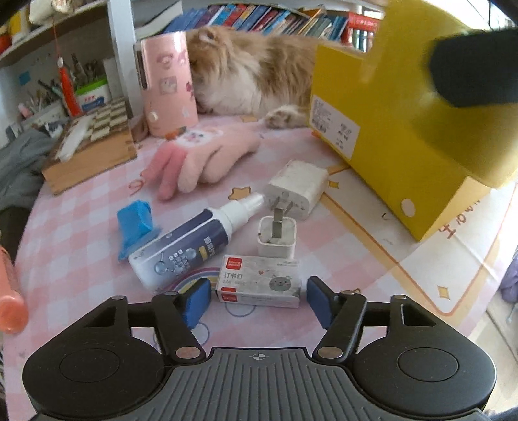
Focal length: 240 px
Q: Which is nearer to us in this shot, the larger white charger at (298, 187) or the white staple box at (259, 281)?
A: the white staple box
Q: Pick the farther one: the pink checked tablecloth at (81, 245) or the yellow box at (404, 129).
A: the pink checked tablecloth
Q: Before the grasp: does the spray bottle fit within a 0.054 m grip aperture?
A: yes
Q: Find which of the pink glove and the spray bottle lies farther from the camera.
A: the pink glove
